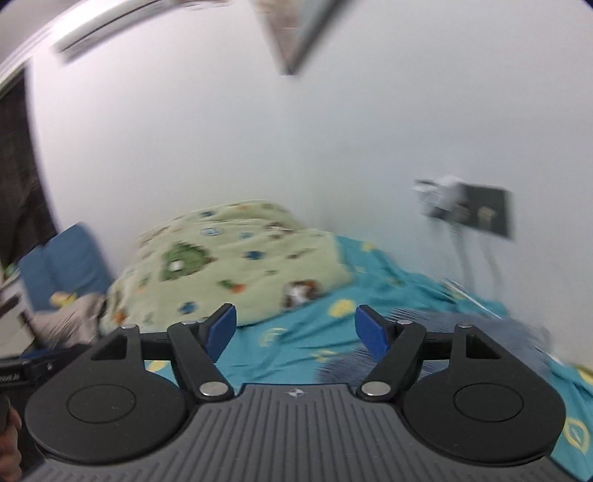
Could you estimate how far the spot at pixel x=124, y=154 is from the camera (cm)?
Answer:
It's roughly 117.9 cm from the lens.
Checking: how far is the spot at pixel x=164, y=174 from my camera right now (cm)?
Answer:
Somewhere near 125.5 cm.
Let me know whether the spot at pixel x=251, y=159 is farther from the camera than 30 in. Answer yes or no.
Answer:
yes
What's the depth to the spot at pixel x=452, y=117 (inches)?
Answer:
Depth: 15.3 in.
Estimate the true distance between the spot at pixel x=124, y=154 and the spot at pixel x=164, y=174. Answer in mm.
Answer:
It's about 260 mm.
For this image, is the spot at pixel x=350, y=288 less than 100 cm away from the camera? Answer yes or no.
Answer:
yes
